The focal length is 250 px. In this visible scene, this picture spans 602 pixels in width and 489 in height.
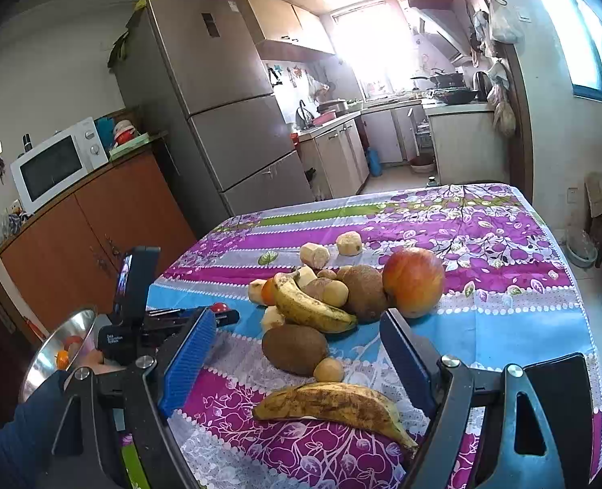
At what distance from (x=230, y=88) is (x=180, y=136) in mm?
324

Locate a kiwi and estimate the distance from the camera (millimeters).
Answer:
(293, 348), 201 millimeters

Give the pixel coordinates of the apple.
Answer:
[414, 281]

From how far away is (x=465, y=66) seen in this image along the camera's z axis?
133.4 cm

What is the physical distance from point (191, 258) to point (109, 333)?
1.382 ft

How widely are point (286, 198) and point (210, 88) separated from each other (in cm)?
66.7

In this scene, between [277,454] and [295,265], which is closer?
[277,454]

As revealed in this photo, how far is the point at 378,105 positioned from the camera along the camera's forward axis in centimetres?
252.8

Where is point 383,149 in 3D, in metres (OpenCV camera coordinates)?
(0.996, -1.146, 2.721)

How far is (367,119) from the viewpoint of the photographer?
2615mm

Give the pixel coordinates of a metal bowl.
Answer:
(53,352)

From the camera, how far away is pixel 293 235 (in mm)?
476

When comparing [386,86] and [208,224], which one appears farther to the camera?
[386,86]

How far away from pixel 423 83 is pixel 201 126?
2.731m

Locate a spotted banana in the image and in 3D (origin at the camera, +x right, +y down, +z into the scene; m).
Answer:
[333,405], at (0.023, 0.116, 0.150)

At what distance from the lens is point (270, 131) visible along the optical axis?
3.783 ft

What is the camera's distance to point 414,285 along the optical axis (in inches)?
7.77

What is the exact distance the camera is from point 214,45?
2.725ft

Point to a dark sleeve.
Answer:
(13,441)

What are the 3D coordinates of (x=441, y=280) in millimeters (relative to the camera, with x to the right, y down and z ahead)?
(129, 33, 199)

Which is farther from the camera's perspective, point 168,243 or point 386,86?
point 386,86

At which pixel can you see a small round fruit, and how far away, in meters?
(329, 370), 0.184 meters

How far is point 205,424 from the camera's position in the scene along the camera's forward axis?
18.3cm
